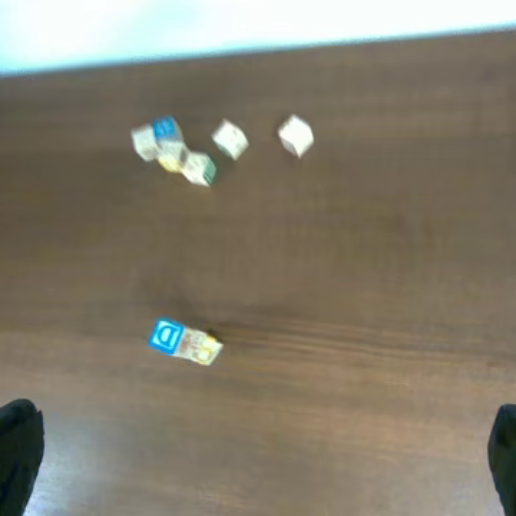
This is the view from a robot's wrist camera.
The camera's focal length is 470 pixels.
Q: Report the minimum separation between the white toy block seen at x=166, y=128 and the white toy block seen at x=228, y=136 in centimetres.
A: 5
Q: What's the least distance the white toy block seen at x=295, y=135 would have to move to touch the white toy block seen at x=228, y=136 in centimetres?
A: 5
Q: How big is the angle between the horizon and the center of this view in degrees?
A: 67
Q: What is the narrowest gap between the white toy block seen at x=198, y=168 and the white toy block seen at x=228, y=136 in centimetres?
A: 2
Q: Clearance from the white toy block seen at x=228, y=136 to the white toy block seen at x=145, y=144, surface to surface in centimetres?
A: 8
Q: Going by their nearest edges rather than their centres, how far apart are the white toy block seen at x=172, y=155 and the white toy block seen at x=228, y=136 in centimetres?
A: 4
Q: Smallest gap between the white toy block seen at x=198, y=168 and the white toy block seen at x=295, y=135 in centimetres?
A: 9
